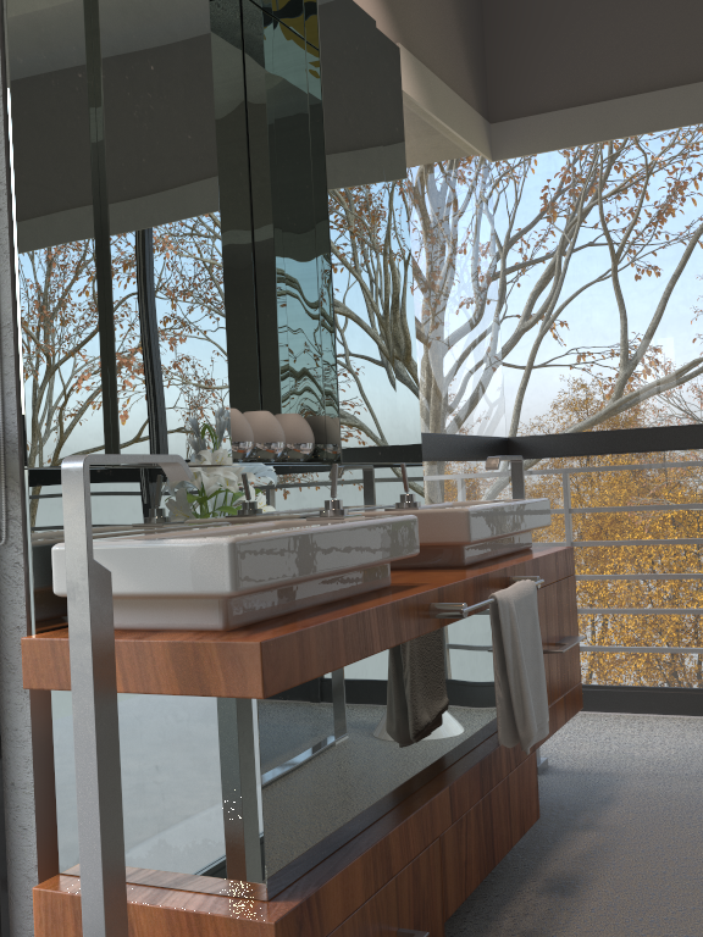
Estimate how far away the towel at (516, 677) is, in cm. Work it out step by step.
Opposite edges: (514, 582), (528, 753)
Real size ~ 38.4 cm
Size in the image = sqrt((528 - 514)**2 + (753 - 582)**2) = 172 px
Focal length ~ 1080 px
Distance from the camera = focal length * real size / size in the image = 1080 * 38.4 / 172 = 241.1 cm
